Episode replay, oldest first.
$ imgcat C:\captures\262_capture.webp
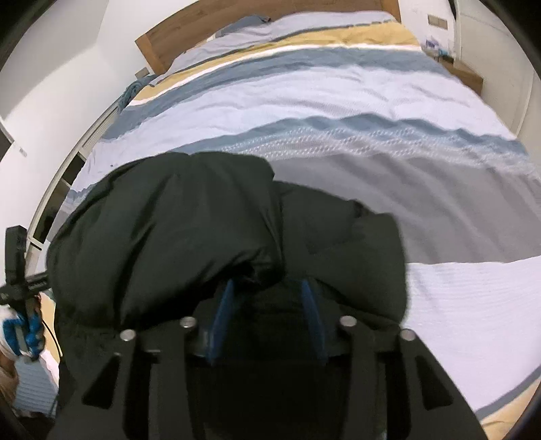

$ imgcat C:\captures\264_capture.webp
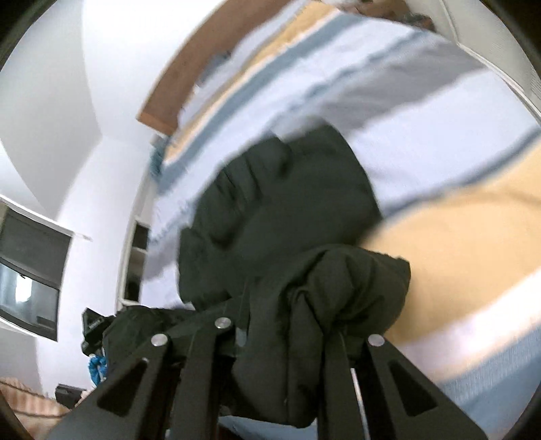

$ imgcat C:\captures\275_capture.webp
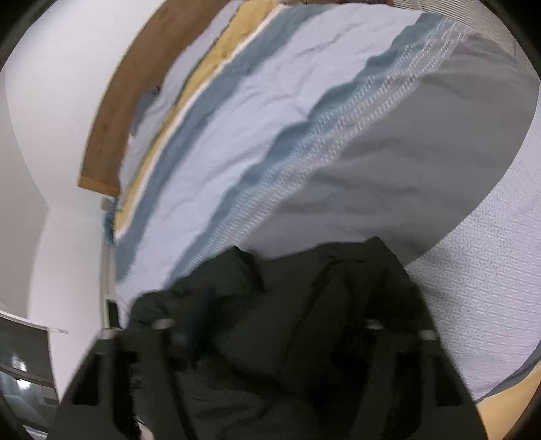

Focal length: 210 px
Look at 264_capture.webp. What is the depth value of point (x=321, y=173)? 31.7 centimetres
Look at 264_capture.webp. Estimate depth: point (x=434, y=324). 17.0 centimetres
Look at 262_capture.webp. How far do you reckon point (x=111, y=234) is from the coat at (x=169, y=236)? 4.6 centimetres
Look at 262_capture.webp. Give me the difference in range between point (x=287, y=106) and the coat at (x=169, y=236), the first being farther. 23.7 centimetres
